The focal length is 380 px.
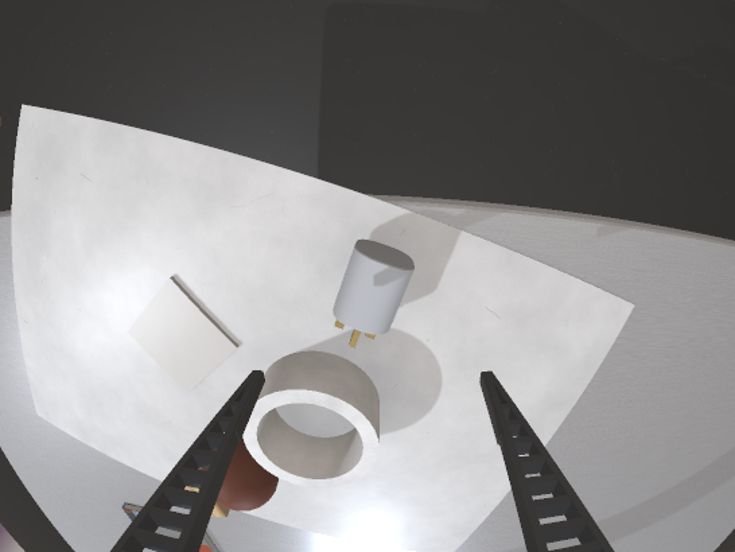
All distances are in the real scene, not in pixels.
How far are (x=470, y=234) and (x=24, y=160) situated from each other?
37.7 cm

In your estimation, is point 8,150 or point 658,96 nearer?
point 658,96

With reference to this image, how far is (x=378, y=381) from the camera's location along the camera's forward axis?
28.2 cm

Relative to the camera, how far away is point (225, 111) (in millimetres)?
1029

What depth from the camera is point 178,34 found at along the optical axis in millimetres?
943

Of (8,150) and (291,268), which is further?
(8,150)

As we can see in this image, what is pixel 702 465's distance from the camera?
322mm

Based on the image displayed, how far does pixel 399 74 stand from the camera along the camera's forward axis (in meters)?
0.979

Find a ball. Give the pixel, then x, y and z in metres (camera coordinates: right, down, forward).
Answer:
(245, 482), at (-0.095, 0.156, 0.253)

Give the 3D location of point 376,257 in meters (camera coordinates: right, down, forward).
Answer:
(0.005, -0.010, 0.212)

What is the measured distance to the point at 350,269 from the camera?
218mm

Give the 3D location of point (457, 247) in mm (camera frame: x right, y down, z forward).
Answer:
(58, -19, 245)

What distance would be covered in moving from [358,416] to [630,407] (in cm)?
26.2

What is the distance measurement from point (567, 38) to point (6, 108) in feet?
6.999

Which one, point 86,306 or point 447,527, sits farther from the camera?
point 447,527

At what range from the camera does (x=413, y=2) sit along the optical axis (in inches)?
35.42

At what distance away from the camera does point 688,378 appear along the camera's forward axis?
27.6cm

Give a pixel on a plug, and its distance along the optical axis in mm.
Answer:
[372,288], 213 mm

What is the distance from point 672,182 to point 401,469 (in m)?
1.344
